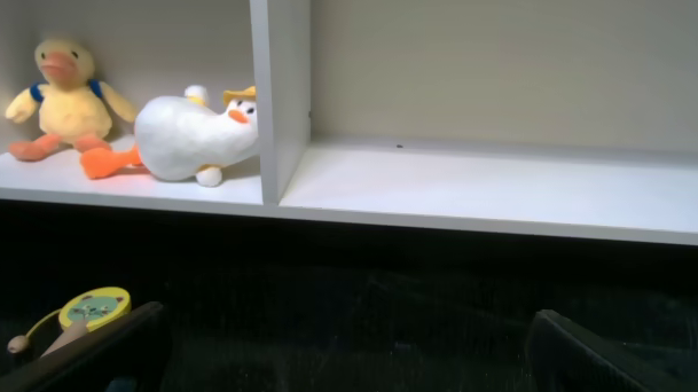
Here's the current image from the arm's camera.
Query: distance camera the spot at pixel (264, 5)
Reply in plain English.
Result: The z-distance from the camera to the spot at pixel (264, 5) is 245 mm.
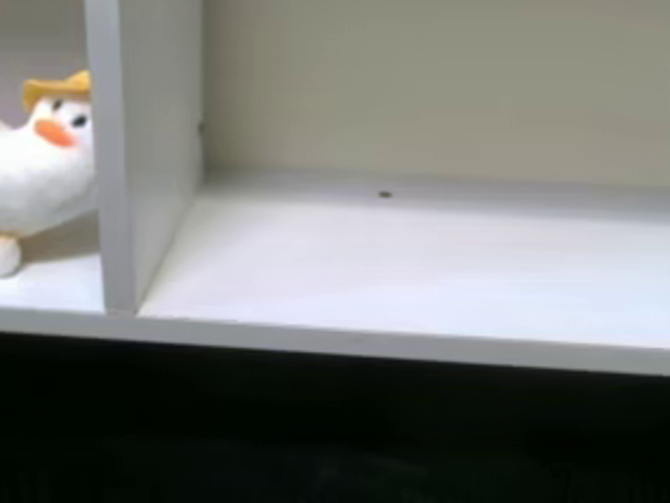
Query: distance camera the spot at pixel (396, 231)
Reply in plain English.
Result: The z-distance from the camera to the spot at pixel (396, 231) is 393 mm.
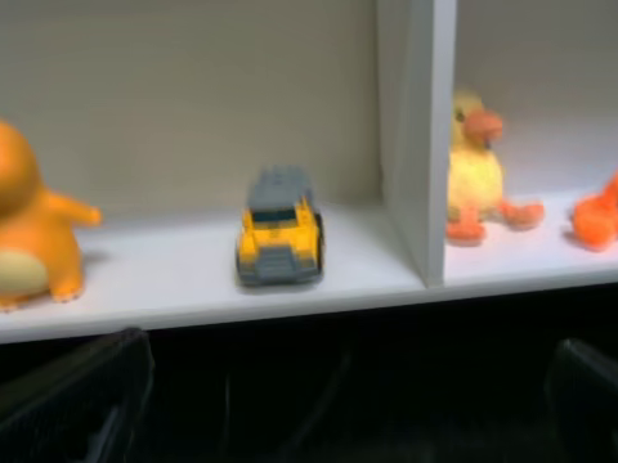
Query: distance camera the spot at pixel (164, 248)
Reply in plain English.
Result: The z-distance from the camera to the spot at pixel (164, 248) is 397 mm.
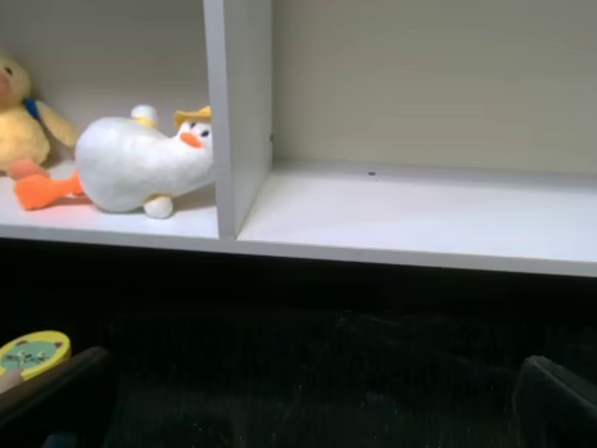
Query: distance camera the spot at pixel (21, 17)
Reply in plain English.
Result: The z-distance from the camera to the spot at pixel (21, 17) is 405 mm.
